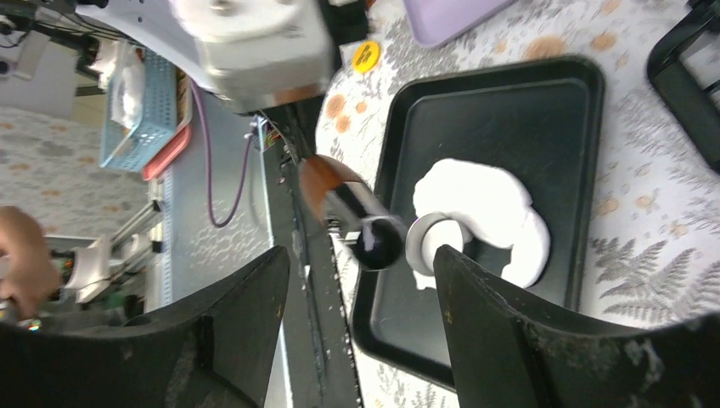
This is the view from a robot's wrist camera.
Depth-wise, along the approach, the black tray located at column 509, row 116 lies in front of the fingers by 25.4 cm.
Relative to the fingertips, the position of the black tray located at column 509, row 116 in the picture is higher.
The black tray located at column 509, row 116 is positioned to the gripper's right.
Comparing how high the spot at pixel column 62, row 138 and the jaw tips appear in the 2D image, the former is higher.
